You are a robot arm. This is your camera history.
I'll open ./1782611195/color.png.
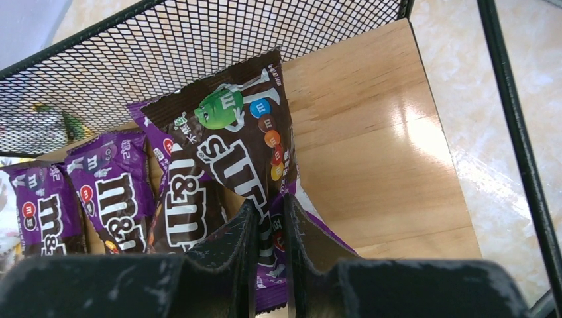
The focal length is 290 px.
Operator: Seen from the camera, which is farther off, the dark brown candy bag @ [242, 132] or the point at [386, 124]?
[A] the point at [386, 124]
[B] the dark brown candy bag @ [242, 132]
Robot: [A]
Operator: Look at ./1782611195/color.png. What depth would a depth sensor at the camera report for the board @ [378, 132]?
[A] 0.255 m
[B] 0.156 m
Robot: [B]
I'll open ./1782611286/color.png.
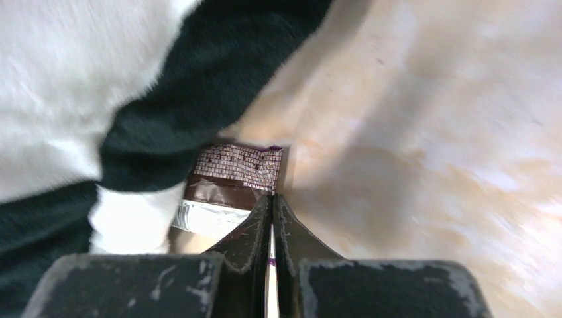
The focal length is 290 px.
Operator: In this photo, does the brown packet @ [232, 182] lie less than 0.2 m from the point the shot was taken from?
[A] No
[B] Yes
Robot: [B]
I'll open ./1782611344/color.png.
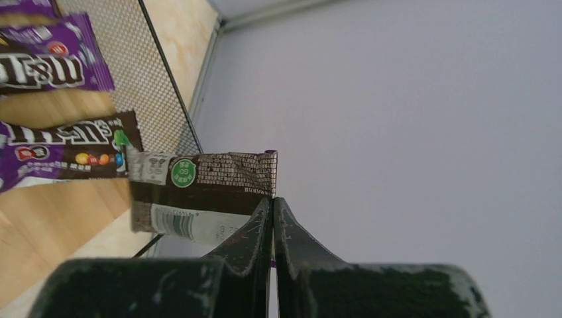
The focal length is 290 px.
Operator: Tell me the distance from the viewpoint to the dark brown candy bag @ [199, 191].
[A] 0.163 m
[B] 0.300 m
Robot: [A]
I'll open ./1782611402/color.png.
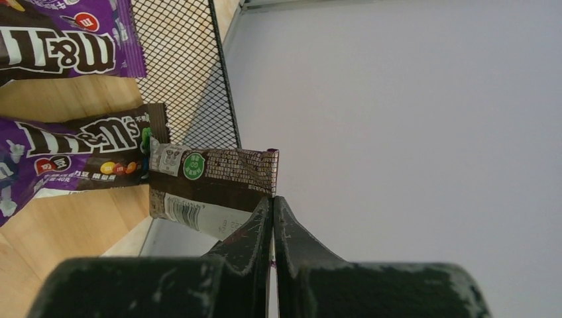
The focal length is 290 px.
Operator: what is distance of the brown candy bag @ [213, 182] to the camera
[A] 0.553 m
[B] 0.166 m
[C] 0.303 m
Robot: [B]
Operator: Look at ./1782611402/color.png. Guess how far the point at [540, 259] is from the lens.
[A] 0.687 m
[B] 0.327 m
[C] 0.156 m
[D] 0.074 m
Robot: [B]
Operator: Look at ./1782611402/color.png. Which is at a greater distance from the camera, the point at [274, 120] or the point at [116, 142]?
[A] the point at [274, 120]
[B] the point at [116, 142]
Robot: [A]
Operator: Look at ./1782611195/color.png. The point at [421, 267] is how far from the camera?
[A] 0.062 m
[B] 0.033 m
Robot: [B]
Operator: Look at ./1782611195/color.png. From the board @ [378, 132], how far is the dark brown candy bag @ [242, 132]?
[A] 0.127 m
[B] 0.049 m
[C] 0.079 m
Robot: [C]
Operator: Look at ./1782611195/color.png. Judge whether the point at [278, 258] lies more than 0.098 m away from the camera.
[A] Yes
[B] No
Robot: [A]
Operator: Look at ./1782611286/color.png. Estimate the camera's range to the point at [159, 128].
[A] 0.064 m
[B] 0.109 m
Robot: [B]
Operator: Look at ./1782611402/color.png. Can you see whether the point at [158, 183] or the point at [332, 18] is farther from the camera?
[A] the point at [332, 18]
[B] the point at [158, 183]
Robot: [A]
